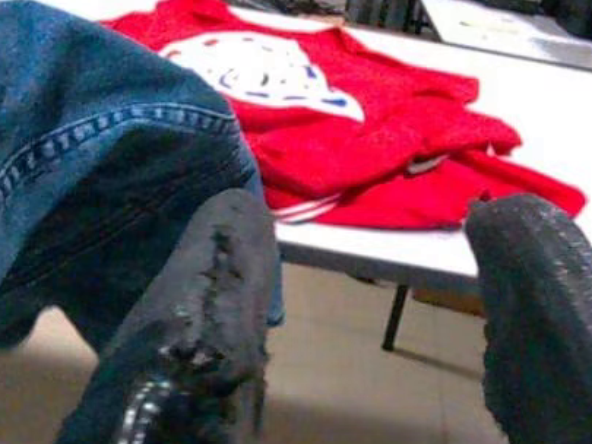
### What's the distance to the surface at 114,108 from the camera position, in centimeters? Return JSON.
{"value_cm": 20.1}

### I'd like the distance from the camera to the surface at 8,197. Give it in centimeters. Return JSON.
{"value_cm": 18.9}

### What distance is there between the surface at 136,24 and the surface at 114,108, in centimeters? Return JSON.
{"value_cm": 55.6}

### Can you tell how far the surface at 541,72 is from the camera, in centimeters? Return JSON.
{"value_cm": 91.4}

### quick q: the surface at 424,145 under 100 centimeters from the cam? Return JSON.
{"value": true}

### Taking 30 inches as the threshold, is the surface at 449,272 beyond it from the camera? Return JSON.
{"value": false}

